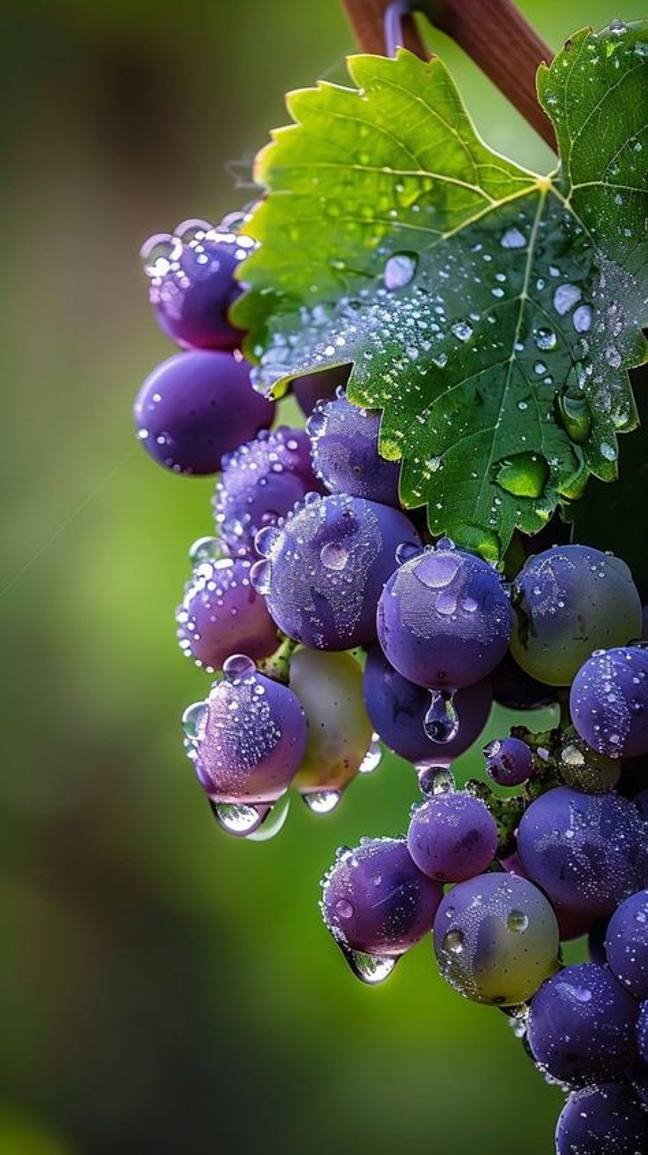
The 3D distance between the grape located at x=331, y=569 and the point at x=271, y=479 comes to 0.7 in.
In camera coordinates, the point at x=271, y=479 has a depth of 7.1 in.
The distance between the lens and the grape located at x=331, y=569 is 6.5 in.
